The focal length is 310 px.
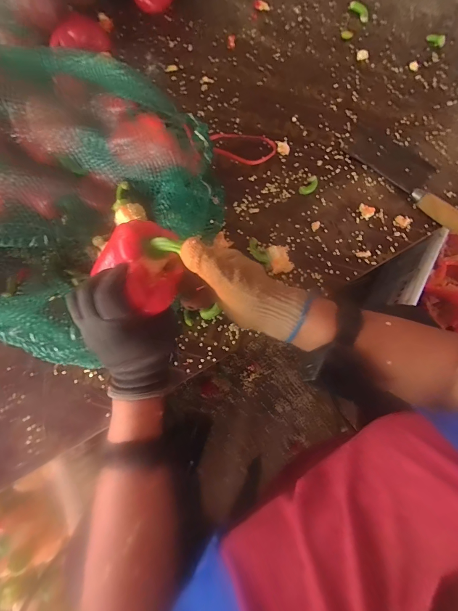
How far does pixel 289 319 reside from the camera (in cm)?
32.2

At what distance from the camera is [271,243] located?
1.665 feet

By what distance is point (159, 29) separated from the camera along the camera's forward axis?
0.60 m

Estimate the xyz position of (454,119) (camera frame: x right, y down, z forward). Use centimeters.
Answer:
(42.3, -35.3, 55.4)

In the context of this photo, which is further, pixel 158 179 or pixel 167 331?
pixel 158 179

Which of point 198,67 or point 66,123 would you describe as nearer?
point 66,123

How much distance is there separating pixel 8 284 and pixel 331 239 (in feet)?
1.67

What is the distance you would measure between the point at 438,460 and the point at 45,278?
0.52 meters

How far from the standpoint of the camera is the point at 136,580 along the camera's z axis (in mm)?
273

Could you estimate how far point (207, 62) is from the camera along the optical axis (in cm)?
58.1

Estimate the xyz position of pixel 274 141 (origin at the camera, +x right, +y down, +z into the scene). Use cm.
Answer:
(8.2, -30.1, 54.5)

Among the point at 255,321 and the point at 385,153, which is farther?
the point at 385,153

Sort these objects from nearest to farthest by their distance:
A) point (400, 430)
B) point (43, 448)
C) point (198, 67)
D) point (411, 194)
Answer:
point (400, 430)
point (43, 448)
point (411, 194)
point (198, 67)

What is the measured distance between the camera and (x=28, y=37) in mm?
549

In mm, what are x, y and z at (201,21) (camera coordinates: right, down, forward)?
(-56, -586, 601)

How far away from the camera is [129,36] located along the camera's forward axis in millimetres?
590

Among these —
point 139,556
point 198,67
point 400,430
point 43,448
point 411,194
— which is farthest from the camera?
point 198,67

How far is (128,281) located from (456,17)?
0.88 meters

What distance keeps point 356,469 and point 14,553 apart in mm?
520

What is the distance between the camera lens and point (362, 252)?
50.6cm

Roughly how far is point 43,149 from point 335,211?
1.536 ft

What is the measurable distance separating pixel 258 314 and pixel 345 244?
0.891ft

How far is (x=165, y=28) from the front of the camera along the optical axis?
0.60 metres
